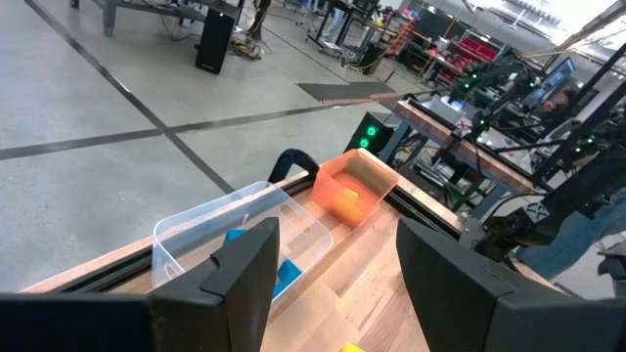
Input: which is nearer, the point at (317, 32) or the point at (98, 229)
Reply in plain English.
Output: Pretty sure it's the point at (98, 229).
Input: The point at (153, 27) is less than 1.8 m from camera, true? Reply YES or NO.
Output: NO
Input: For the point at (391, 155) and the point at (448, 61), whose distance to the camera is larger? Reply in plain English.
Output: Probably the point at (448, 61).
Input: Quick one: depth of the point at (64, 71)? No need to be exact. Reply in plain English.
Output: Depth: 2.1 m.
